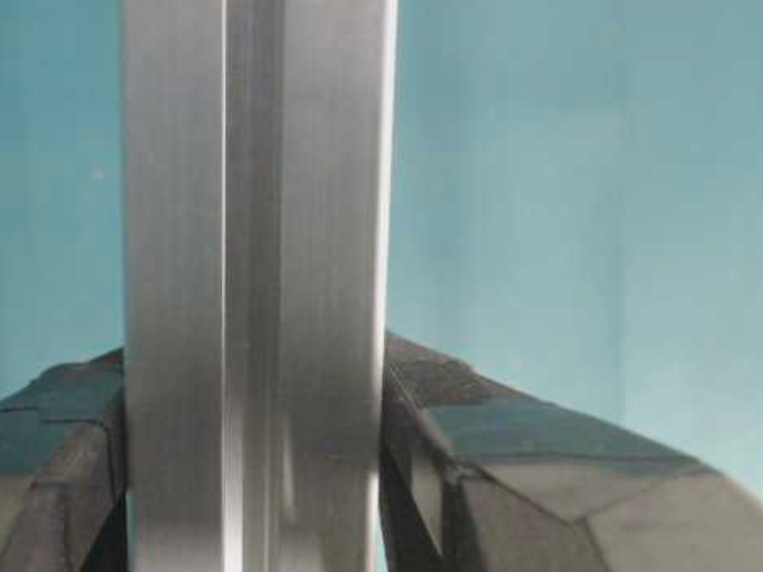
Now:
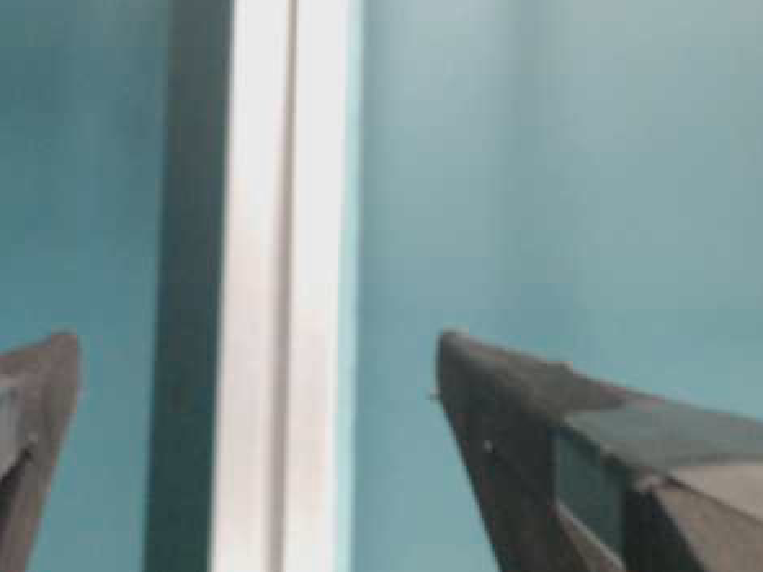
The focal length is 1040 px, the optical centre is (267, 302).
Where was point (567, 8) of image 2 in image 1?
out of view
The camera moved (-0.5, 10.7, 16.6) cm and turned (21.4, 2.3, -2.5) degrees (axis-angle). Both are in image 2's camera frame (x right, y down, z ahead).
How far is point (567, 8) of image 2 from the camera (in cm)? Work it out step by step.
Match in image 1: out of view, so can't triangulate
Estimated depth ≈ 34.8 cm
